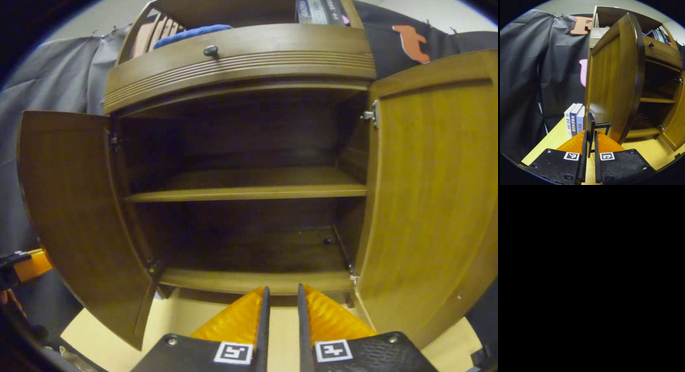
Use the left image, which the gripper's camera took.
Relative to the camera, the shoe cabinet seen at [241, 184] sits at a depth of 16.8 in.
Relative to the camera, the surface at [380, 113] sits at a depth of 10.0 in.
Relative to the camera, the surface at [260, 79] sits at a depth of 11.4 in.
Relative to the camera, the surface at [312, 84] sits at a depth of 11.0 in.
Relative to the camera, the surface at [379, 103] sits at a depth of 9.8 in.
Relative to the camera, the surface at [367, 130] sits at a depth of 12.4 in.
